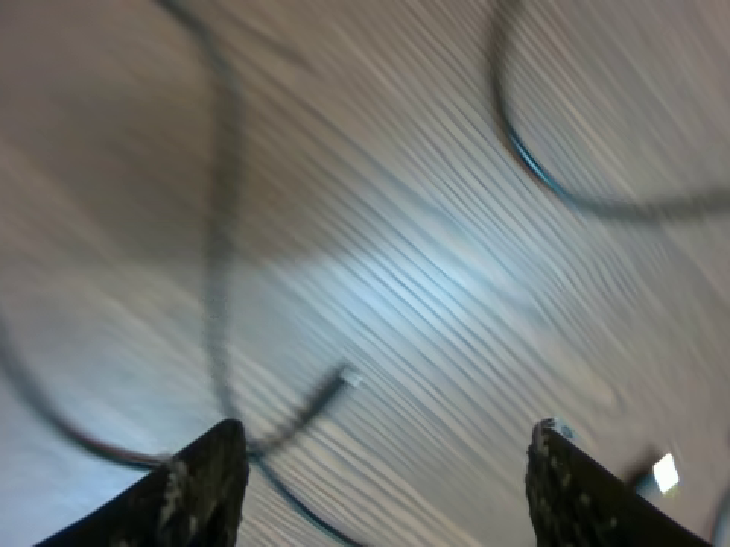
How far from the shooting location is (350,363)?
26.4cm

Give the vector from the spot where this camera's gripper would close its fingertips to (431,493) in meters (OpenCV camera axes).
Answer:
(0.034, 0.095, 0.191)

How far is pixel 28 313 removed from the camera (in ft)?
0.787

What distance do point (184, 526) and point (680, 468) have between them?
13.43 inches

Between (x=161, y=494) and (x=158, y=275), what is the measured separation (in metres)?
0.194

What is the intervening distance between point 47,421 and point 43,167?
0.404ft

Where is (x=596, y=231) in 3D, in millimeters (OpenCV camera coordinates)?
(128, -23, 266)

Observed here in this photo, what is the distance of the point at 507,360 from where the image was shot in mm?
275

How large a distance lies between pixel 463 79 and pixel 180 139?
13.8 centimetres

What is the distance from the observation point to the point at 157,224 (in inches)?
9.40

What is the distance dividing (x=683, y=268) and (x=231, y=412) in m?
0.267

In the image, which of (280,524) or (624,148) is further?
(280,524)

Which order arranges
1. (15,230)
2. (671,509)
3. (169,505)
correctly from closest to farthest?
(169,505) < (15,230) < (671,509)

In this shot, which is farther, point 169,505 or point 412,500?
point 412,500

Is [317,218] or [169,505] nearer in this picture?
[169,505]

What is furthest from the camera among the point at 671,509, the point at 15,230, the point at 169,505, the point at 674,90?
the point at 671,509

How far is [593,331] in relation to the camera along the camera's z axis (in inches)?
10.94

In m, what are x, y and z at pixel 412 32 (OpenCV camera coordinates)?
(0.023, -0.115, 0.235)

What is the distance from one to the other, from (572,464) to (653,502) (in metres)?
0.305

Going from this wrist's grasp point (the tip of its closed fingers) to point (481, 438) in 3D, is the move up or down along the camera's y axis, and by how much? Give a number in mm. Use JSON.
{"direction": "down", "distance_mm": 62}

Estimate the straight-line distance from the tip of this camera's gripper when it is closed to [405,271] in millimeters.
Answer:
167

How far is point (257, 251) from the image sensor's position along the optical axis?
247mm

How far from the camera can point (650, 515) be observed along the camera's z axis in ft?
0.196

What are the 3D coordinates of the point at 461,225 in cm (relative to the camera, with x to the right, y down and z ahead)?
(5.0, -2.5, 25.6)

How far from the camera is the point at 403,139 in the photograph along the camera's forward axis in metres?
0.244

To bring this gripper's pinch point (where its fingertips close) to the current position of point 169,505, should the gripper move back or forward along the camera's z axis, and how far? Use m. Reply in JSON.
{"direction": "back", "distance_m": 0.030}

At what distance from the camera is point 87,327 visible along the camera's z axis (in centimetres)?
24.4
